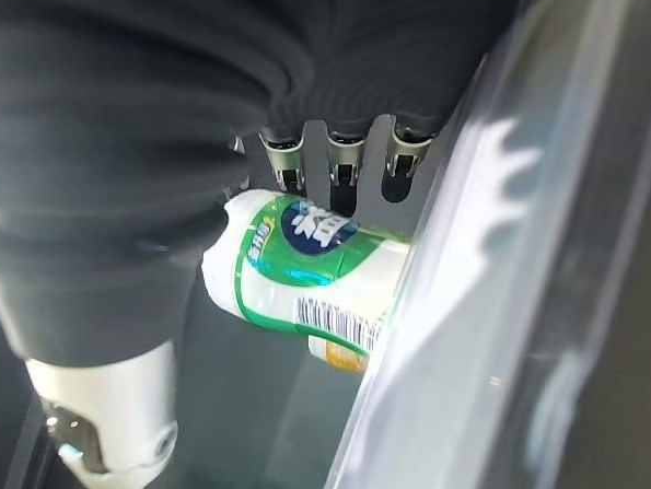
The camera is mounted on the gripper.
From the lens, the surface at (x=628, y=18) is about 41 mm away.
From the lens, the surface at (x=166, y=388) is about 85 mm away.
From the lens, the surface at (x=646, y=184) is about 44 mm away.
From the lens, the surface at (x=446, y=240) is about 75 mm away.
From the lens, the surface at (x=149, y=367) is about 75 mm away.
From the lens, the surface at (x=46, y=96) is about 36 mm away.
